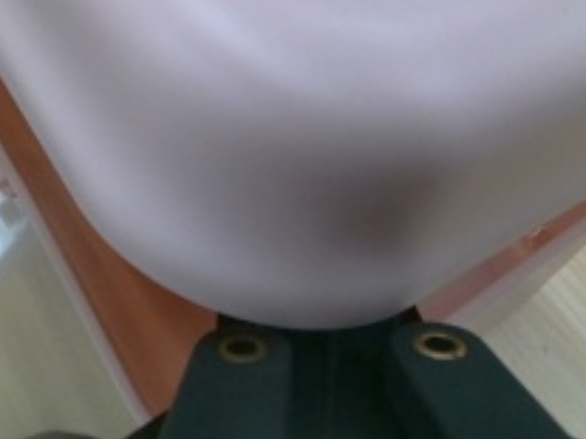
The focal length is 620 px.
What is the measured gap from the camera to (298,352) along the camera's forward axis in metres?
0.082

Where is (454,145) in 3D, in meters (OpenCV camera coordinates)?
(0.018, -0.008, 0.072)

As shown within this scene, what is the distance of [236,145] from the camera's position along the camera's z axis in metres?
0.072

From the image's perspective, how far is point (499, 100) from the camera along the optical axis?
75 mm

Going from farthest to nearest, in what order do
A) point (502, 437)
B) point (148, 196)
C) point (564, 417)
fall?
point (564, 417) → point (148, 196) → point (502, 437)

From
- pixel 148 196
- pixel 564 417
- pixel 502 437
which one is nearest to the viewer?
pixel 502 437

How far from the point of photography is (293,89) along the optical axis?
0.229ft

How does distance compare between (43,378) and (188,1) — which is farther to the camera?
(43,378)

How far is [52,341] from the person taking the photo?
0.264 metres

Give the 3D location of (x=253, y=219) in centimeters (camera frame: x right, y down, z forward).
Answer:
(-0.5, 0.0, 7.6)

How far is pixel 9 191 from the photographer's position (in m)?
0.154

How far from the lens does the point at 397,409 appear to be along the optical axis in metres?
0.071

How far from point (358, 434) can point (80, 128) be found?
0.056m

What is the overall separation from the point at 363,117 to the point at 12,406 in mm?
240

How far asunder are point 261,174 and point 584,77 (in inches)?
1.73

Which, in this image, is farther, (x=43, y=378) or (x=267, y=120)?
(x=43, y=378)

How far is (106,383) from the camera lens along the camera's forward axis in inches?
10.05

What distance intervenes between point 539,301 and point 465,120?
0.699 ft

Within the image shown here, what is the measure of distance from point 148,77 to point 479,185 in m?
0.043

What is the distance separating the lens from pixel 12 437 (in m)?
0.247

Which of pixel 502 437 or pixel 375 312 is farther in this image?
pixel 375 312

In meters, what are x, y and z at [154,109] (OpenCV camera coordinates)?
(-0.018, -0.014, 0.076)
